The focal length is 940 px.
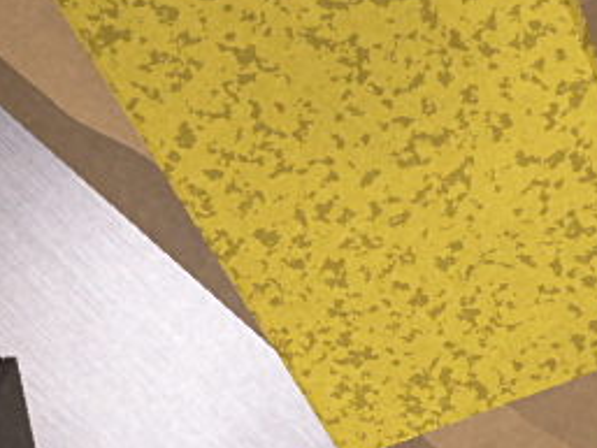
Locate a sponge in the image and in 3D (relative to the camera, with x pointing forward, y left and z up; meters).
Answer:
(379, 98), at (0.149, -0.013, 0.020)

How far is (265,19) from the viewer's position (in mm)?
143

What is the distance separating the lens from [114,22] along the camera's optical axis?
0.472 ft

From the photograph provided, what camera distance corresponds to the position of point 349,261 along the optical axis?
164mm

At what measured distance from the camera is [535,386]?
0.580 ft
